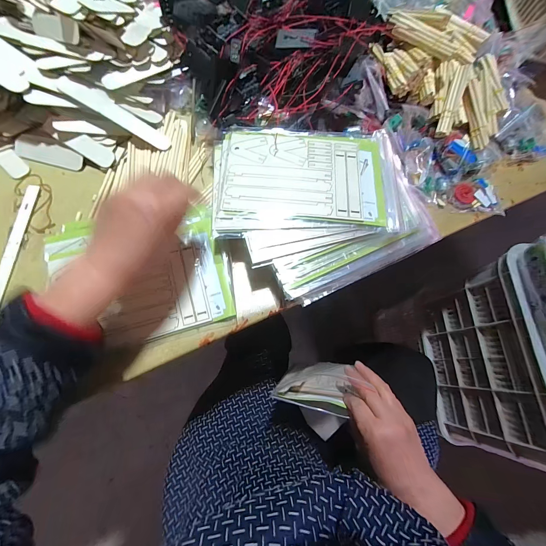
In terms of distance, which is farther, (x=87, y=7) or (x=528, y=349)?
(x=528, y=349)

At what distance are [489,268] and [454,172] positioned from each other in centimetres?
26.3

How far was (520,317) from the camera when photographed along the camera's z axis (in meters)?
0.504

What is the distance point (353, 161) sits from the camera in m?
0.378

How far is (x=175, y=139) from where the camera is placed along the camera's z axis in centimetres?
43.2

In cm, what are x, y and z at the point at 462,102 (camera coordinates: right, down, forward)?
(29.1, -26.3, 42.3)

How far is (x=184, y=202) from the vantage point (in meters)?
0.273

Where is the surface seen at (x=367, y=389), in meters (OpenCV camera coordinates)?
(0.119, 0.147, 0.348)

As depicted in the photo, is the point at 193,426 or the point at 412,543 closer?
the point at 412,543

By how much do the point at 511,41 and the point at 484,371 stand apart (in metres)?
0.649

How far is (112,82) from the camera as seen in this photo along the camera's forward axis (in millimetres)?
404

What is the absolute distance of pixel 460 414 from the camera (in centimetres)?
65.5

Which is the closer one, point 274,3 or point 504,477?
point 274,3

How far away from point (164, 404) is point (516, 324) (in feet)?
3.206

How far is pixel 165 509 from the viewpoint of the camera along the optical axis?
1.330 feet

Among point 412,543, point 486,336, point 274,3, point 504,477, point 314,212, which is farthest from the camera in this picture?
point 504,477

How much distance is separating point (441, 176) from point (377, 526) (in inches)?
18.03

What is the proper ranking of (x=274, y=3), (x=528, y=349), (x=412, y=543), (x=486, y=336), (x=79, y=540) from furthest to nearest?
1. (x=79, y=540)
2. (x=486, y=336)
3. (x=528, y=349)
4. (x=274, y=3)
5. (x=412, y=543)

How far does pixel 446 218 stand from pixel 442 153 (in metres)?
0.102

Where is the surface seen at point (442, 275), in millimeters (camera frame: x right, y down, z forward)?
(695, 11, 1125)

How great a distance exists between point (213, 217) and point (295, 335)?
2.384 ft

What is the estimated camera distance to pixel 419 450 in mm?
311

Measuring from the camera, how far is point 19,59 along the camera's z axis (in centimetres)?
37.2
